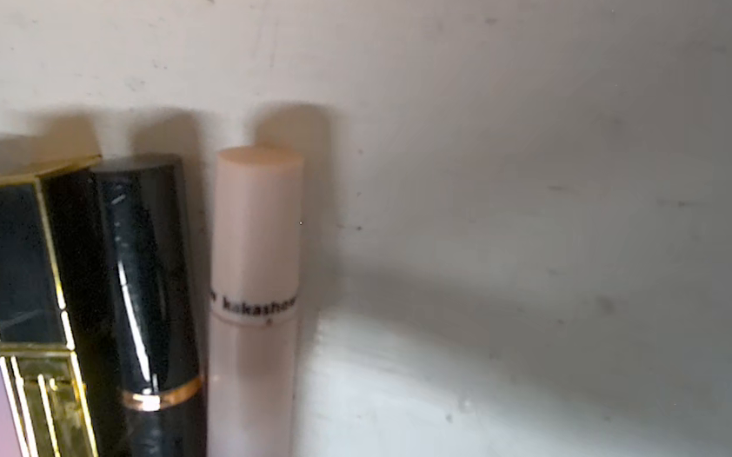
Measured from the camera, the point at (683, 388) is 12cm away.
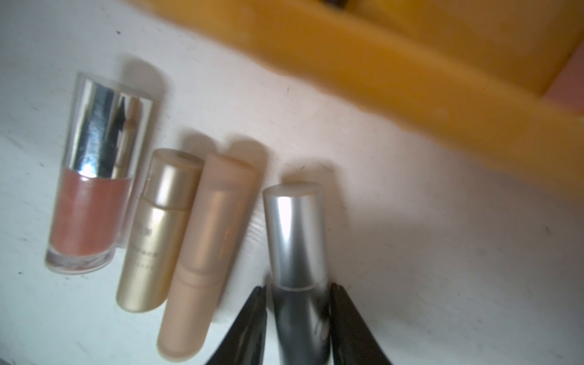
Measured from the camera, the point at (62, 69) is 9cm away.
